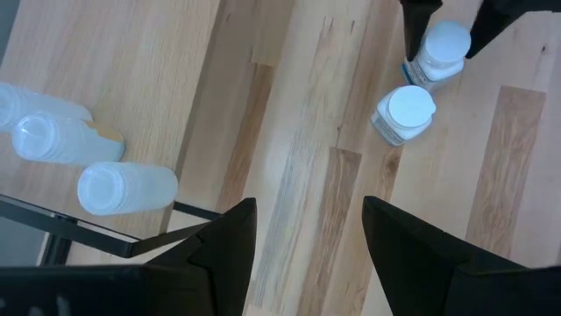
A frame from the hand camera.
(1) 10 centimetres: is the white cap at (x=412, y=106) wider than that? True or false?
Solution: false
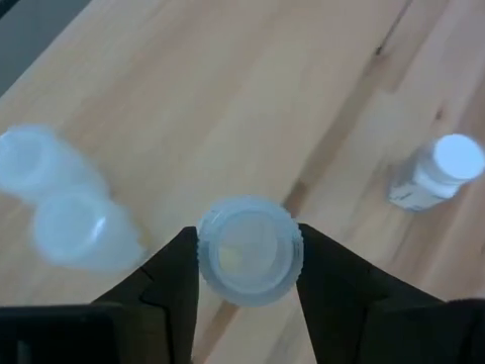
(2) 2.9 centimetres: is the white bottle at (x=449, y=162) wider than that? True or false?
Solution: true
